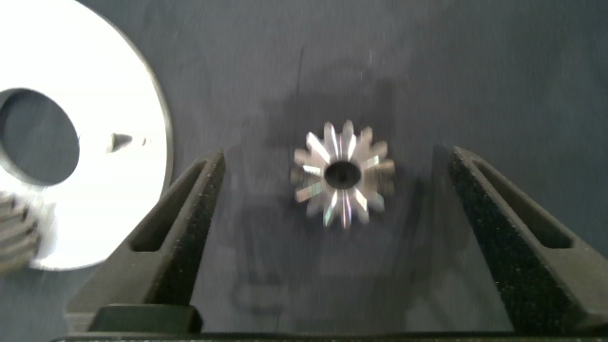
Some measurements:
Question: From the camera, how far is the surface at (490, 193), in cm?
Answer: Roughly 9.7 centimetres from the viewpoint.

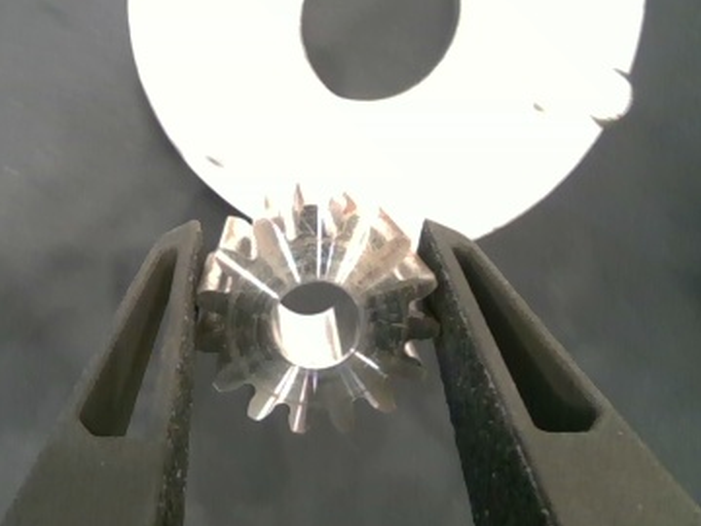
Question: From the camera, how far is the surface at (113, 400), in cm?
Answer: Roughly 8.1 centimetres from the viewpoint.

